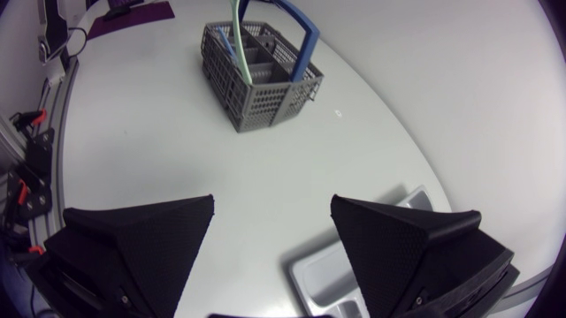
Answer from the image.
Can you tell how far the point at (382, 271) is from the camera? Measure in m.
~0.05 meters
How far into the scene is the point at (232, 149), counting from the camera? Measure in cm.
~34 centimeters
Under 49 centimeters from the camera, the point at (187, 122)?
Yes
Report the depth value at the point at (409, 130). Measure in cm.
~58 centimeters
